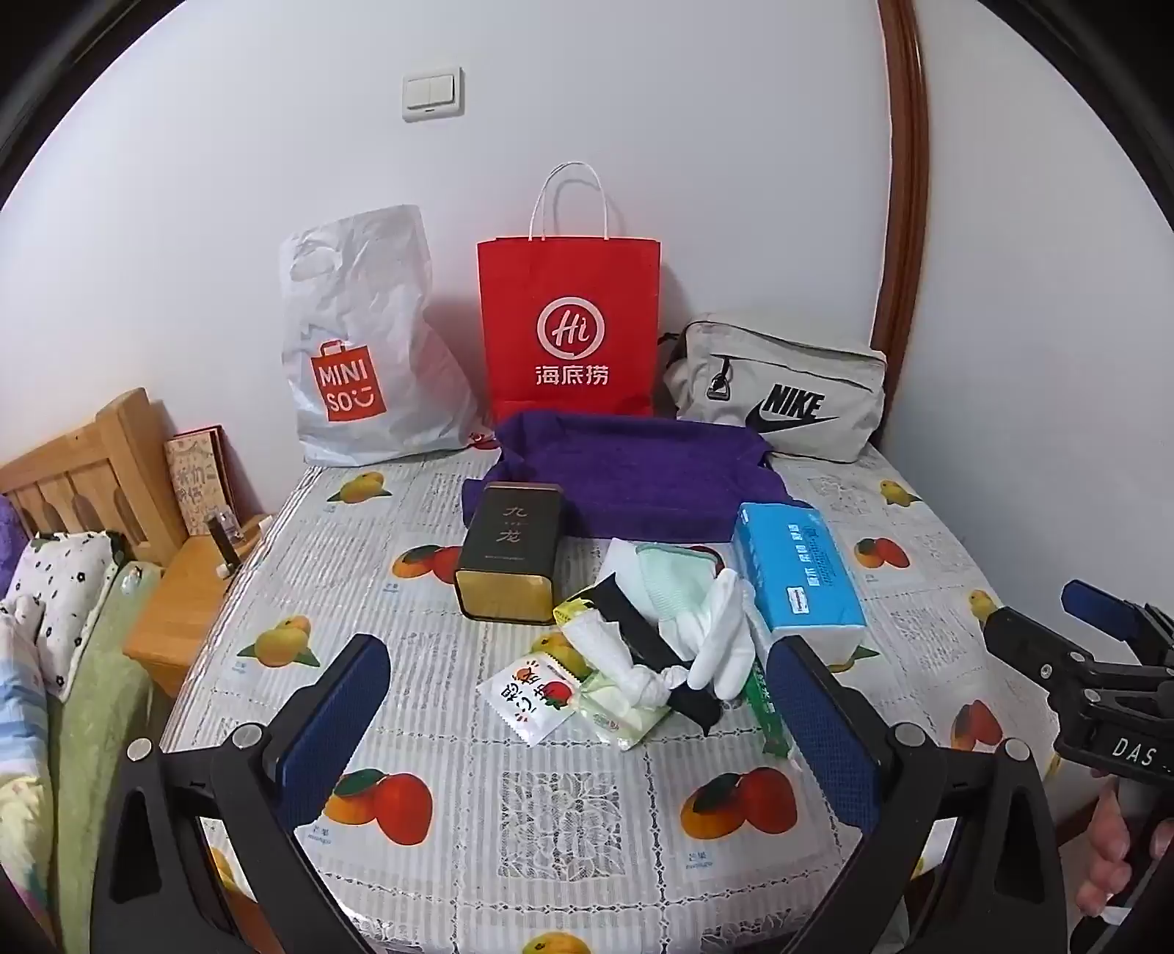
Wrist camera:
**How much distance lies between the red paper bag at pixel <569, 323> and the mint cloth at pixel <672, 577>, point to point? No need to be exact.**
37 centimeters

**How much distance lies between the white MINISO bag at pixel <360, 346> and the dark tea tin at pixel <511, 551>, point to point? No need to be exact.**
31 centimeters

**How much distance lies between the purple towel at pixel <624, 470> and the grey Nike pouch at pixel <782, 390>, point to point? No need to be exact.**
26 centimeters

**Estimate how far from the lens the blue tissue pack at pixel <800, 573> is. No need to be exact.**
34 centimeters

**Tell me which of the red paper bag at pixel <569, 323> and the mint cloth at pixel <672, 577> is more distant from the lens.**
The red paper bag

